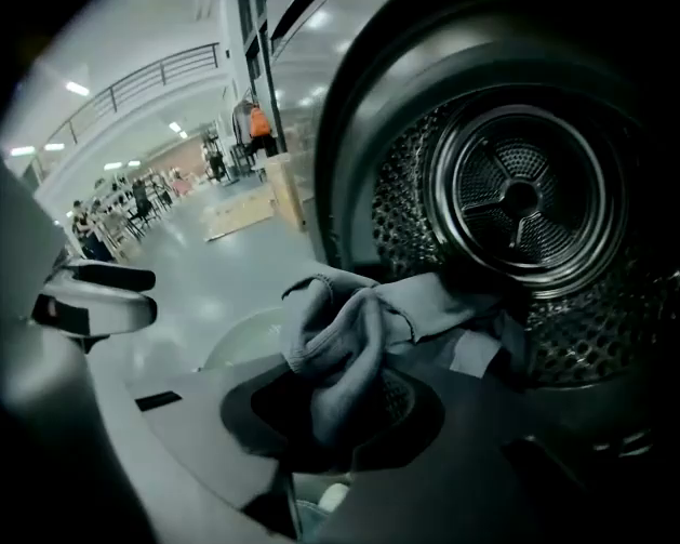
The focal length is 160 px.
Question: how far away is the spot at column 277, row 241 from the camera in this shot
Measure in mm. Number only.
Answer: 1054

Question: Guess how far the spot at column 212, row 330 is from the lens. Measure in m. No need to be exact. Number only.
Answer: 0.64

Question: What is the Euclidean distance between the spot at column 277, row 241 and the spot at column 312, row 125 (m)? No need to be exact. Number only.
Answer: 1.02

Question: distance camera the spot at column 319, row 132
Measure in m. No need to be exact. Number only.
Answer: 0.12

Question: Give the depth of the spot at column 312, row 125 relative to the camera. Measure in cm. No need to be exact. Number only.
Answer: 12

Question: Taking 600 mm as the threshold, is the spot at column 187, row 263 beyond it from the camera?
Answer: Yes

